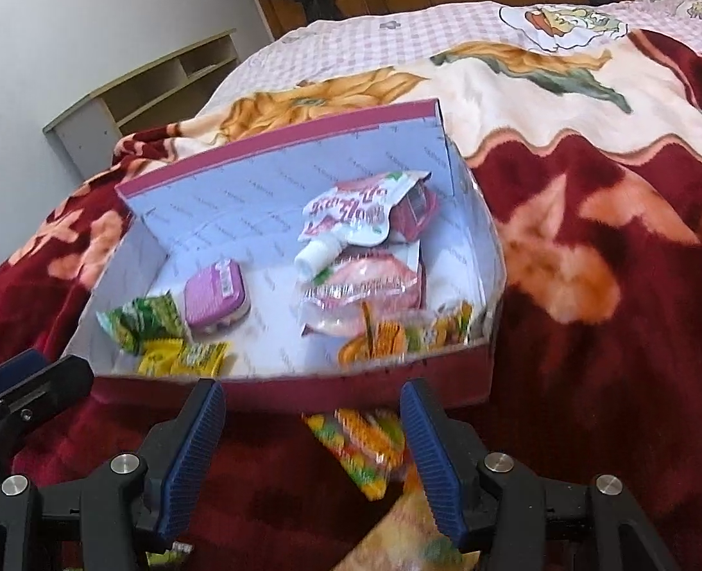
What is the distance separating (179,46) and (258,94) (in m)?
1.823

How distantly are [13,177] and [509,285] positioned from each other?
1.671 metres

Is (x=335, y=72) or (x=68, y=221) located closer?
(x=68, y=221)

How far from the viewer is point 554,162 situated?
27.7cm

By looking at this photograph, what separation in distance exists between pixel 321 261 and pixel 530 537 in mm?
175

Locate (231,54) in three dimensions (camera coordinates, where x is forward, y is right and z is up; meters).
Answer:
(1.881, -0.648, 1.305)

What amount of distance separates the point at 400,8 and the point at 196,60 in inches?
60.80

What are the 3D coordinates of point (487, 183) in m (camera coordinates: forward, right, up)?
(0.298, 0.111, 0.081)

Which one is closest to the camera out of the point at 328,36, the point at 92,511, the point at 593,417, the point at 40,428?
the point at 92,511

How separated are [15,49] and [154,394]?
1784 millimetres

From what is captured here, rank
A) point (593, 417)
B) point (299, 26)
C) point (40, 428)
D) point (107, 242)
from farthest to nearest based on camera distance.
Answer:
point (299, 26) → point (107, 242) → point (40, 428) → point (593, 417)

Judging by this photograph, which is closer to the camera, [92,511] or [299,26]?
[92,511]

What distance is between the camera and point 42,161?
1.183 meters

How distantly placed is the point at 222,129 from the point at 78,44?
1.430 metres

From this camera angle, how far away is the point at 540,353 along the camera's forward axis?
18.6 centimetres

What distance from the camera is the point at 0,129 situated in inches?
38.25

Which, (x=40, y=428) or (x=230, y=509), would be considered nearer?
(x=230, y=509)

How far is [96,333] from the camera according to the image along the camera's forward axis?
0.849 ft

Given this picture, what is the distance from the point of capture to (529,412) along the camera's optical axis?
6.57 inches

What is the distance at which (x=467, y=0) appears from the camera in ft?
6.654

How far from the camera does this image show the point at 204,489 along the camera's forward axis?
0.554 feet

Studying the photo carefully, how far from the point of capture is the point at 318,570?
0.133 m

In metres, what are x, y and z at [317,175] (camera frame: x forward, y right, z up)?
(0.280, -0.024, 0.080)
